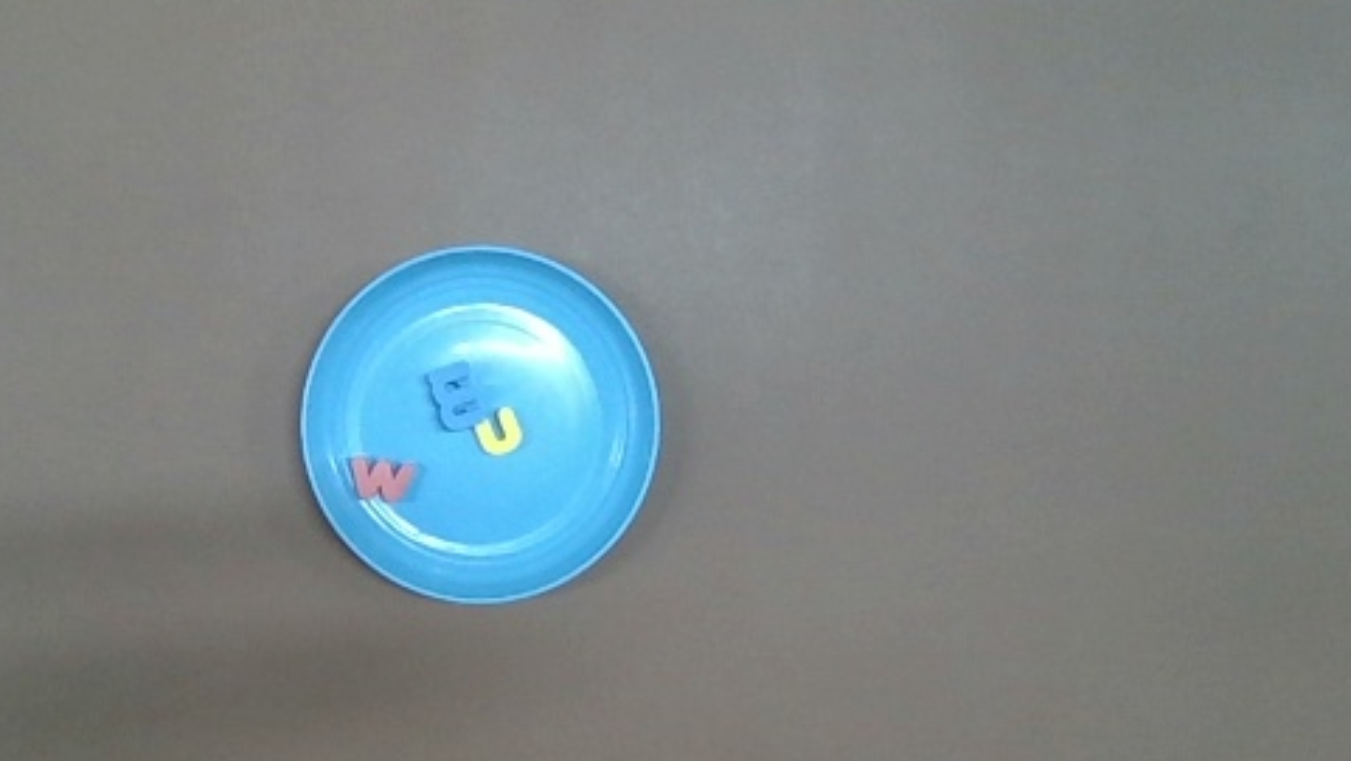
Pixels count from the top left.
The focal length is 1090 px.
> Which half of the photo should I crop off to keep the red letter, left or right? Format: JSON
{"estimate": "right"}
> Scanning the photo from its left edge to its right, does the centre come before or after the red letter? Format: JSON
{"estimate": "after"}
